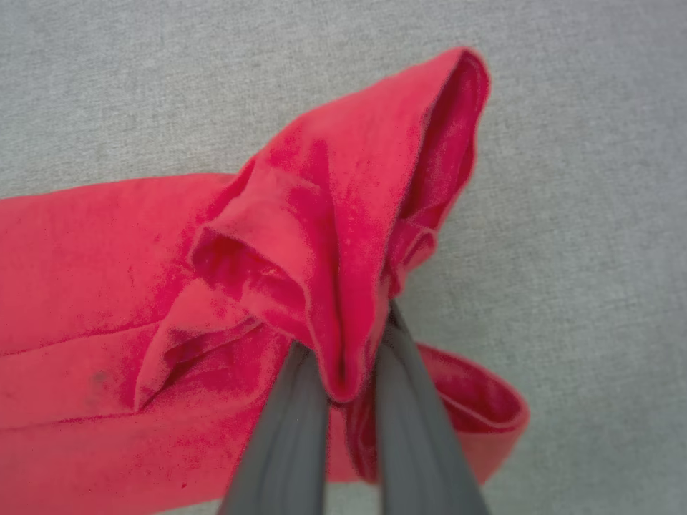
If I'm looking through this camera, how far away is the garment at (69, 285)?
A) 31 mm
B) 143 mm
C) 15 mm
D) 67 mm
B) 143 mm
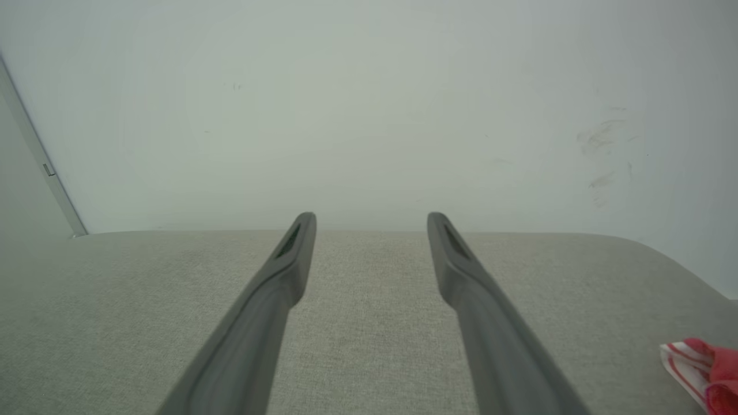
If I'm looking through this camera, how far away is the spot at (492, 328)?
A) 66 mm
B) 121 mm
A) 66 mm
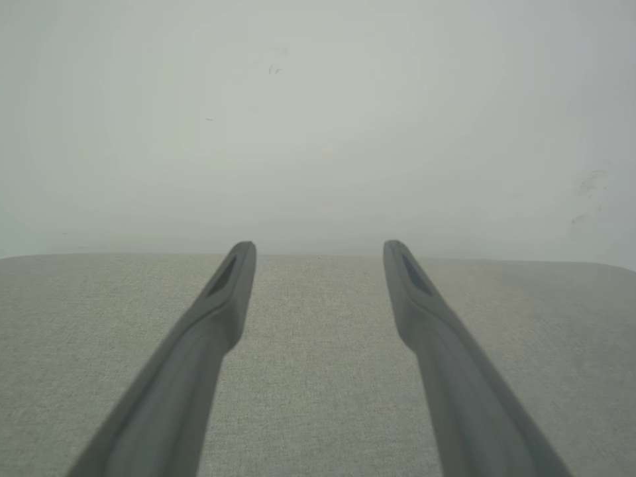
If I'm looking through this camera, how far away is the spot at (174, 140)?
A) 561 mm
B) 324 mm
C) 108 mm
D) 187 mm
A) 561 mm
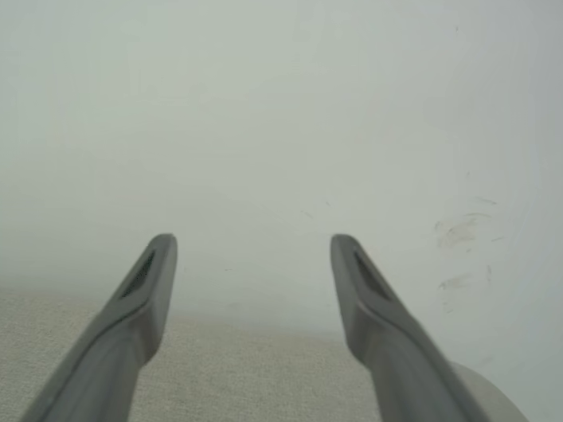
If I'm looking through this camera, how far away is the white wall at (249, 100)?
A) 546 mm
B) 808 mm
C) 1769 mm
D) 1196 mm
A) 546 mm
